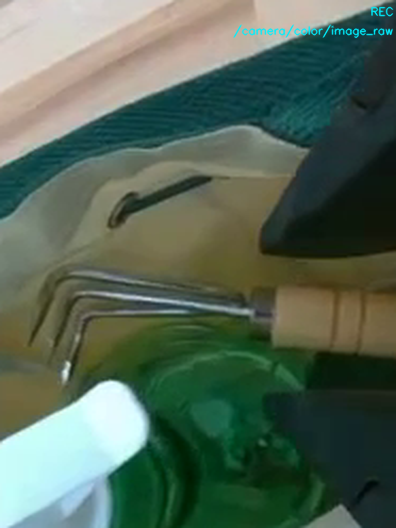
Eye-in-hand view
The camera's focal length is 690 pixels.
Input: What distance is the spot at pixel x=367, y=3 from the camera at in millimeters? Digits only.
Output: 279
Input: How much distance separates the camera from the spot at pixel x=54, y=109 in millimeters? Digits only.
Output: 343
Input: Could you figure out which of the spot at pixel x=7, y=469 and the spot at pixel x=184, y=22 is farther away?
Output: spot at pixel x=184, y=22
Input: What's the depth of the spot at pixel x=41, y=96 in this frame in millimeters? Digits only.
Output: 349
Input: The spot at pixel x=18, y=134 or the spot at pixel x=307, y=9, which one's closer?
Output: spot at pixel x=307, y=9
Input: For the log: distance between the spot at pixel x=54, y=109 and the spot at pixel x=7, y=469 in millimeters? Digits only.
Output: 262
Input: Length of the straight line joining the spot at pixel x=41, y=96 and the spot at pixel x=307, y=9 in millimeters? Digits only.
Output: 133
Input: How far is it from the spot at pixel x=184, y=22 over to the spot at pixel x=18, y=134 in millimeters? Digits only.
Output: 97
